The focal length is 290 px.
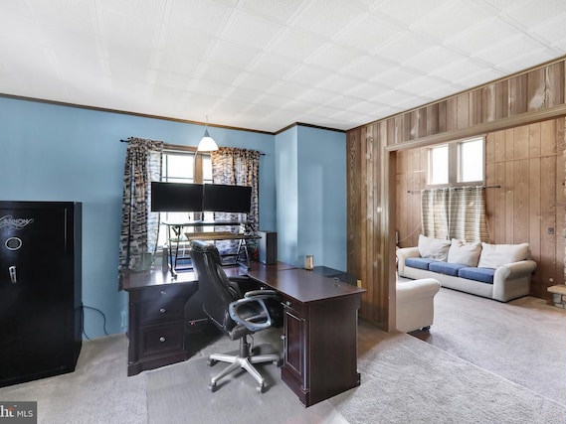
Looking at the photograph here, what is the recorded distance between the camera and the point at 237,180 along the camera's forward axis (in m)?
3.85

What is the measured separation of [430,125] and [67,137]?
3.81 m

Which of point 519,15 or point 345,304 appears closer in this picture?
point 519,15

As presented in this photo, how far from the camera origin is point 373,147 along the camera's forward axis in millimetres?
3694

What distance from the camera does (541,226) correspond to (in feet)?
15.7

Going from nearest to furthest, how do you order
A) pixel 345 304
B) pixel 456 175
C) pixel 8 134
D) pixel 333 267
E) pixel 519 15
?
pixel 519 15
pixel 345 304
pixel 8 134
pixel 333 267
pixel 456 175

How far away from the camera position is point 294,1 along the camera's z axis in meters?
1.57

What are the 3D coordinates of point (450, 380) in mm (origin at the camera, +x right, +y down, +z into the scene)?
(1415, 1428, 2429)

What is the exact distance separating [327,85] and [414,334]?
304cm

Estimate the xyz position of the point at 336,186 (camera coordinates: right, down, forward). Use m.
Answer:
(0.76, -0.36, 4.07)

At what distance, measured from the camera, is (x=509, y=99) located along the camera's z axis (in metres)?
2.37

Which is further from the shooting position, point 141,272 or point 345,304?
point 141,272

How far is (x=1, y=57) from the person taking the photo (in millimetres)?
2156

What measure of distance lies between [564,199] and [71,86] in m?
6.70

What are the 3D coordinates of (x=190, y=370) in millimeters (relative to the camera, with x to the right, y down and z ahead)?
(-830, 1433, 2621)

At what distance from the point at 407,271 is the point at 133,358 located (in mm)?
5365

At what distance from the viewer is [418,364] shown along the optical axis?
2701mm

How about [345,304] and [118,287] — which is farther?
[118,287]

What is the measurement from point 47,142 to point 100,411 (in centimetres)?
258

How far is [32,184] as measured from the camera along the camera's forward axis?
2949mm

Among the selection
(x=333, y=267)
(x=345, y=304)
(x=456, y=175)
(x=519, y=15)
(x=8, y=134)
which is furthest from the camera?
(x=456, y=175)

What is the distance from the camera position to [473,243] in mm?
5546

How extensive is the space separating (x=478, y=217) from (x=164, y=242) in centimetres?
563
